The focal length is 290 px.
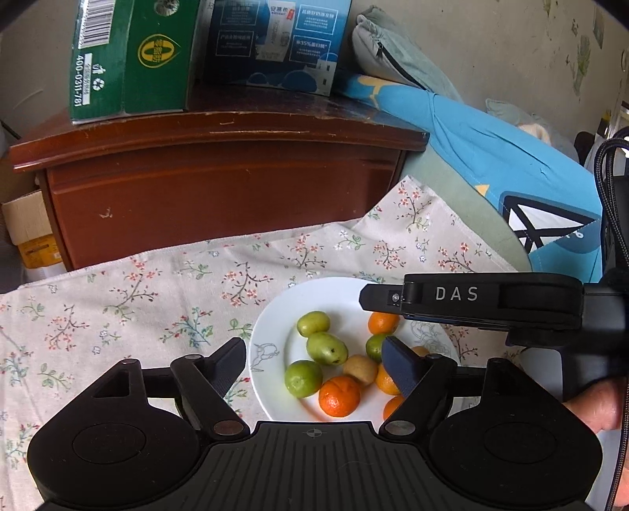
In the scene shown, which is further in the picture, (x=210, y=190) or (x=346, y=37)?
(x=346, y=37)

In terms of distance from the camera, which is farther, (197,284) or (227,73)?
(227,73)

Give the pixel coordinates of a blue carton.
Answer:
[275, 39]

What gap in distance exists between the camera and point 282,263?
0.34 m

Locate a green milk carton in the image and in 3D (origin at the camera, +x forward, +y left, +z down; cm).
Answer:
(130, 59), at (15.5, 15.1, -17.2)

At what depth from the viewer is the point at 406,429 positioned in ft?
0.20

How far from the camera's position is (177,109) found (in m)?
0.21

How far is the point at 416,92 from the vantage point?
0.36 m

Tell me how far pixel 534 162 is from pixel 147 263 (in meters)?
0.44

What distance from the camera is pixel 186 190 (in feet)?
0.90

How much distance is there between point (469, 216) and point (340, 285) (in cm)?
18.5

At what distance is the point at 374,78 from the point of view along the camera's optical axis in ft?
1.47

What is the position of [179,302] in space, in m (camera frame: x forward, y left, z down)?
(0.270, 0.136, 0.031)

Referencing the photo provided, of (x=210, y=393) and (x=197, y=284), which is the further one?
(x=197, y=284)

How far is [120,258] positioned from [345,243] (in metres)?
0.28

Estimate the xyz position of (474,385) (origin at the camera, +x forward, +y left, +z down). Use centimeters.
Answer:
(7.9, -5.1, 3.6)

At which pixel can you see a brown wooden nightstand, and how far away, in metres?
(220, 173), 0.281 metres

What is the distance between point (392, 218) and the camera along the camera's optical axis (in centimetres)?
39.2

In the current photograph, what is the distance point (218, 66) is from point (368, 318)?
1.564ft

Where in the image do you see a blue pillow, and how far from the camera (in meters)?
[491, 149], 0.276 meters

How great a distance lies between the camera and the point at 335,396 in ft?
0.66
